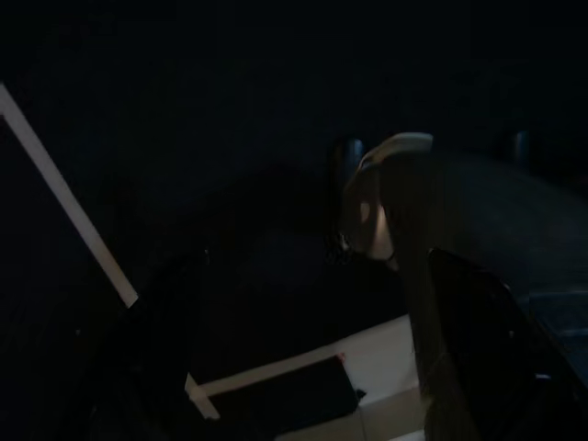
1. Which sits closer to the camera, point (343,413) or point (86,268), in this frame?
Looks like point (86,268).
2. Checking: how far is point (420,47) from point (343,413) (inches)? A rough figure will do.
It's about 28 in.
3. please estimate depth for point (344,58)
(Unit: inches) A rough figure will do.
Looks like 22 in.
4. Depth to point (200,170), please. (Unit: inches) A rough figure will do.
Around 23 in.
5. I want to know how far point (266,19) is from the camera. (Unit: inches) A rough figure will do.
Roughly 21 in from the viewpoint.
6. What's the depth to point (420,47) (inches)? A rough figure will do.
Looks like 22 in.
7. Please tell me the depth of point (144,16) as seen from the camera. (Unit: inches) A rough figure will do.
Depth: 21 in.
8. Give the 3D distance separating point (200,170) and point (144,16). (Unit: inches) A rough figure will do.
It comes to 9 in.
